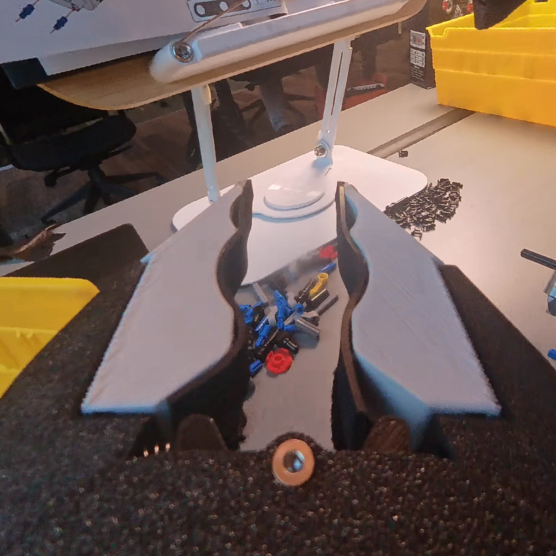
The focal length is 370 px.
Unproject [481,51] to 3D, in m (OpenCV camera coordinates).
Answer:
(0.239, -0.266, 0.388)

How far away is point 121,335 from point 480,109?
1.694 ft

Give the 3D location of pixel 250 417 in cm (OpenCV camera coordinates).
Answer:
(-1.3, 7.1, 21.1)

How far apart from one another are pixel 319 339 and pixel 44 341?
14.3 cm

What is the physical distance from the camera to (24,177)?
2826mm

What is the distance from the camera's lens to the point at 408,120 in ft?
1.550

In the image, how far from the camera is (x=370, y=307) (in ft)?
0.272

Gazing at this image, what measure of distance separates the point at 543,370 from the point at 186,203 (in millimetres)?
390

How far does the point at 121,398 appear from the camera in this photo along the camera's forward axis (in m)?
0.069

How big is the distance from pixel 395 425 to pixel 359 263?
4.5 centimetres

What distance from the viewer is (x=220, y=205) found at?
4.63 inches

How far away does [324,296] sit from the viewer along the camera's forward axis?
256 millimetres

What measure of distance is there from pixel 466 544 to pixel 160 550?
0.120 ft

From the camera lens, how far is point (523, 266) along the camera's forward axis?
0.243 m

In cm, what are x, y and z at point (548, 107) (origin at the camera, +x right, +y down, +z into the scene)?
(29.4, -18.6, 36.4)

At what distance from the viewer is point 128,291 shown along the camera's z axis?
0.294 ft

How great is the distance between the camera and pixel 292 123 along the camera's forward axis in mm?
2354
